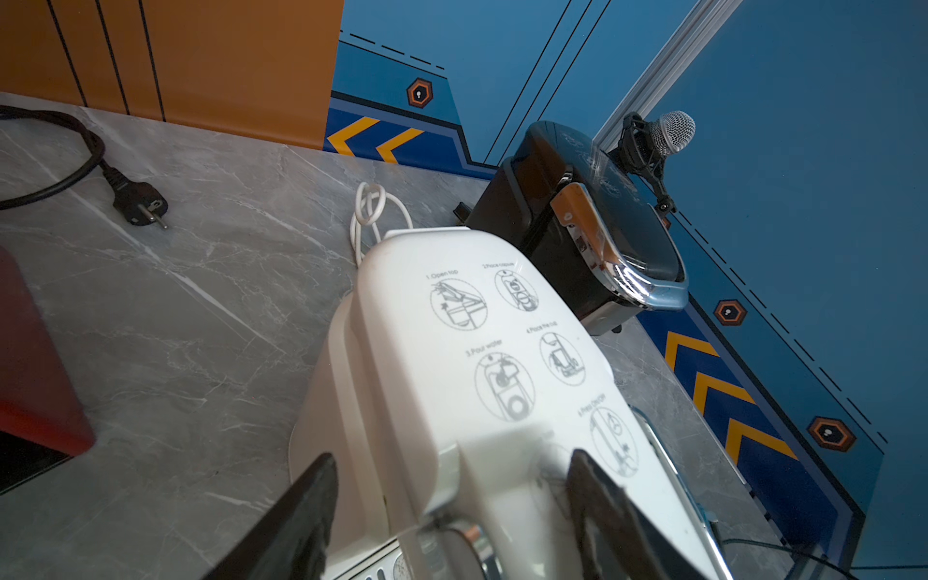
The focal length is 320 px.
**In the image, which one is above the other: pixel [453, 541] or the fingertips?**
The fingertips.

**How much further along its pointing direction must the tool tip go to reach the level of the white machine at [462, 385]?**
Roughly 18 mm.

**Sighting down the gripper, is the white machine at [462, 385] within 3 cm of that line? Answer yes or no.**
Yes

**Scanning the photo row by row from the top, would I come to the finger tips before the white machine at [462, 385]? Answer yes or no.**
No.

